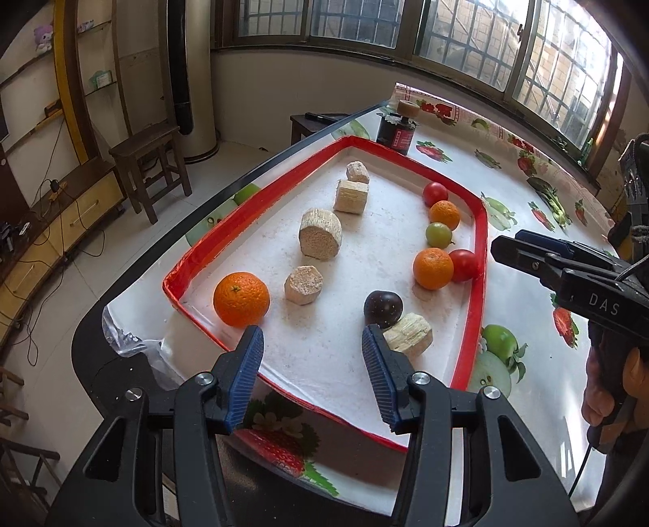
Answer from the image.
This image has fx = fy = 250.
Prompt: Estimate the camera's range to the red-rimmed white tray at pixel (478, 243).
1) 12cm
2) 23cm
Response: 2) 23cm

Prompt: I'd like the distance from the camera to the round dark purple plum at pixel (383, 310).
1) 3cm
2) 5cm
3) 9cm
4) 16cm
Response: 4) 16cm

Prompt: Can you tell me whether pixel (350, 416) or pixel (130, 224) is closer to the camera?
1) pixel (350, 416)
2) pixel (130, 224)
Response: 1) pixel (350, 416)

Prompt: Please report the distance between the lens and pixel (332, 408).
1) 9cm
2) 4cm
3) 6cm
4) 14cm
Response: 4) 14cm

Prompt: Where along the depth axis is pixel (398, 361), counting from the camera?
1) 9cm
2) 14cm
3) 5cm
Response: 1) 9cm

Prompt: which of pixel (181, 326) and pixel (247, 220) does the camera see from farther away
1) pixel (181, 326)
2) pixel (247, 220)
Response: 2) pixel (247, 220)

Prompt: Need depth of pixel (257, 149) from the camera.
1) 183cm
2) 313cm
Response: 1) 183cm

